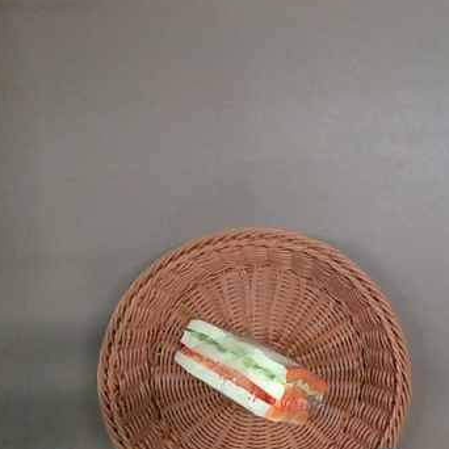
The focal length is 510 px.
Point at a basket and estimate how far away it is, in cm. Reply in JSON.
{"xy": [168, 437], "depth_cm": 52.1}
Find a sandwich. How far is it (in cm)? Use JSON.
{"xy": [251, 370], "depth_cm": 42.5}
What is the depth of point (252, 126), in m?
0.501
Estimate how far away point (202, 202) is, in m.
0.509
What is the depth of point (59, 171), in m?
0.500
